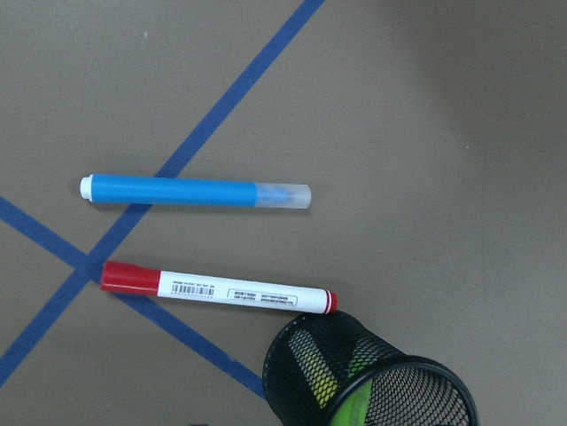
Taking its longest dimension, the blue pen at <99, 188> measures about 0.13 m.
